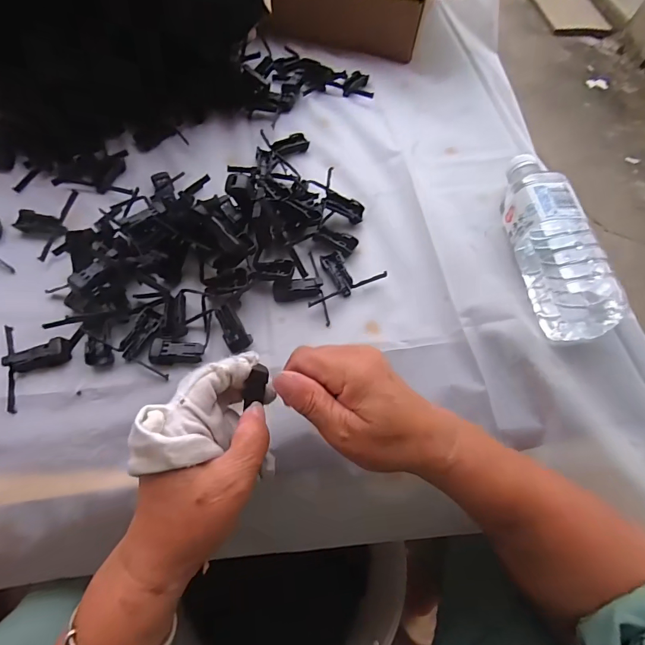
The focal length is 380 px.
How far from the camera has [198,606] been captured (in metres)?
0.480

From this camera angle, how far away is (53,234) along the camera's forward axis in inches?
15.15

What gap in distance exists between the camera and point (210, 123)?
19.43 inches

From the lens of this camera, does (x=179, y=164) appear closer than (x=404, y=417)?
No

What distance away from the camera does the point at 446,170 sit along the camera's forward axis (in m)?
0.464

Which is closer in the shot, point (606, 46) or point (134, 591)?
point (134, 591)

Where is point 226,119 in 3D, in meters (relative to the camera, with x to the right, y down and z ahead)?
(-0.124, -0.262, 0.496)

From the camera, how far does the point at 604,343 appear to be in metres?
0.357

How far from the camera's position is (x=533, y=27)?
171.9 cm

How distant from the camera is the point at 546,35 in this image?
168.2 centimetres

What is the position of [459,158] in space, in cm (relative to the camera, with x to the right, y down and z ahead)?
(17.2, -20.5, 47.9)

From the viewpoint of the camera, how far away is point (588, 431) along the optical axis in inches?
12.57

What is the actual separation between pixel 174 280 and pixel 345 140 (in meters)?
0.276

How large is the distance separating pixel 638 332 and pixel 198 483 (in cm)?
40.8

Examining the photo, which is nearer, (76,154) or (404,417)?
(404,417)

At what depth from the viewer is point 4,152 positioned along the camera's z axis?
0.441 meters

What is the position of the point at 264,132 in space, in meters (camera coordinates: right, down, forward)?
(-0.073, -0.238, 0.482)

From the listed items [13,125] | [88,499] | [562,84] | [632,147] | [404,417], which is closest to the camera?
[404,417]

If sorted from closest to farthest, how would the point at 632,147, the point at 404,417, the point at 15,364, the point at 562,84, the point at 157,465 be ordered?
1. the point at 157,465
2. the point at 404,417
3. the point at 15,364
4. the point at 632,147
5. the point at 562,84

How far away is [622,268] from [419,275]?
115.8 cm

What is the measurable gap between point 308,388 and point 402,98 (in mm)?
475

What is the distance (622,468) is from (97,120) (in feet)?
2.065

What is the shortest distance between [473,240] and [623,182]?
4.210ft
